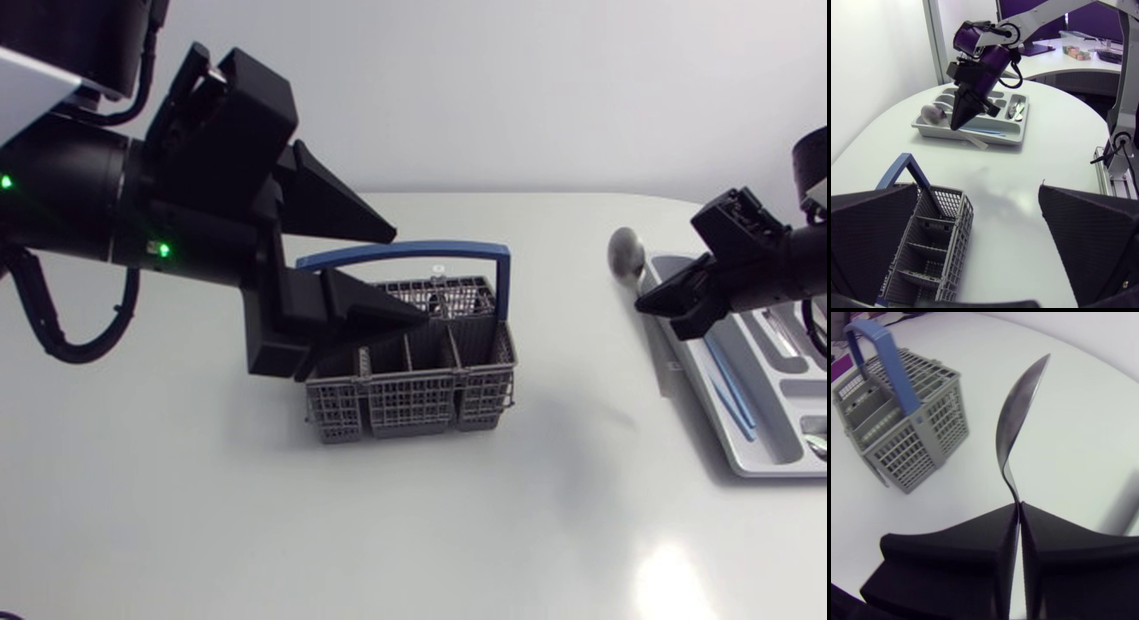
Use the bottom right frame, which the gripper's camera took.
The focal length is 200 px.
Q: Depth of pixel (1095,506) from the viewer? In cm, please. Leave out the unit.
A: 23.9
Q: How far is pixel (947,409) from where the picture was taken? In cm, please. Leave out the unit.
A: 23.7
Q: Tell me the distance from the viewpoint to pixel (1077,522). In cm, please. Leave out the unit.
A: 23.2
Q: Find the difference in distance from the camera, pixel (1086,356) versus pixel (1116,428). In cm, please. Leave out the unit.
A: 13.3
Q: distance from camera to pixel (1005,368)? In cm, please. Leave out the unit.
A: 41.1
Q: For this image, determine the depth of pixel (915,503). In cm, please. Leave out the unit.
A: 27.0
